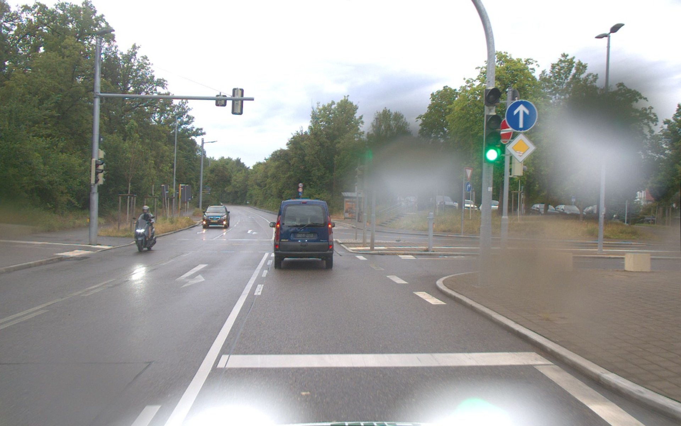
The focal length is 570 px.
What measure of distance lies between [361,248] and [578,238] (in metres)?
13.3

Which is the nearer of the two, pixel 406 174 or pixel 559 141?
pixel 559 141

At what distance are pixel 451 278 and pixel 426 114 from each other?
3826cm

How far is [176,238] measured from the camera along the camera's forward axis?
93.3 feet

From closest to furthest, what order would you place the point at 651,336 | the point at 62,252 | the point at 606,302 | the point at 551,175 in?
the point at 651,336 < the point at 606,302 < the point at 62,252 < the point at 551,175

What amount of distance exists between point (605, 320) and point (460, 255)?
12.6 m

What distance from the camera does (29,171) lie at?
2779cm

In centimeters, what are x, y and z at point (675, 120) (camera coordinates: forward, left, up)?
(3680, -2115, 543)

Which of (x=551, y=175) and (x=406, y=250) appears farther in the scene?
(x=551, y=175)

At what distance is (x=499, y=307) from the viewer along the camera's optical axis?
850 centimetres

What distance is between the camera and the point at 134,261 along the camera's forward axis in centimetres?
1691

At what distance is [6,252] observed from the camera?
17.1m

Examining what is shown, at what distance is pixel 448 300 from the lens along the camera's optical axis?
993 centimetres

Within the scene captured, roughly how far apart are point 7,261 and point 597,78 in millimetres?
38127

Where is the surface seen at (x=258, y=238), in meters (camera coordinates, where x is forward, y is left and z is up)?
(28.74, 4.39, -1.38)

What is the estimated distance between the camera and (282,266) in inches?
582

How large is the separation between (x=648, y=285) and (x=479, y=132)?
98.4 feet

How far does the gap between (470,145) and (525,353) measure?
37284mm

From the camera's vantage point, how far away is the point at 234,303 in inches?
380

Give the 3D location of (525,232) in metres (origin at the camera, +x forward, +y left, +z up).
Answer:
(32.72, -10.27, -1.25)

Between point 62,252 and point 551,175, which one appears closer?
point 62,252

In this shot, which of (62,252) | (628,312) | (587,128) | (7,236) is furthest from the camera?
(587,128)

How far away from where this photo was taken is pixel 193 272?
14.2 m
